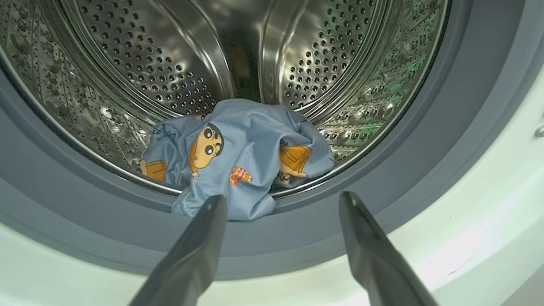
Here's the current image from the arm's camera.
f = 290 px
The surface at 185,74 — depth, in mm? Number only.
496
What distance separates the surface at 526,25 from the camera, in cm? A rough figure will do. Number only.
13
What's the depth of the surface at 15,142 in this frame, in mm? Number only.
177
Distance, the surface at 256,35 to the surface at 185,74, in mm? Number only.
143
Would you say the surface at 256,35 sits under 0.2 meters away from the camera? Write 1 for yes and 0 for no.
0
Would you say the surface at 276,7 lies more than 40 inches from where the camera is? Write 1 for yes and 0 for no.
0
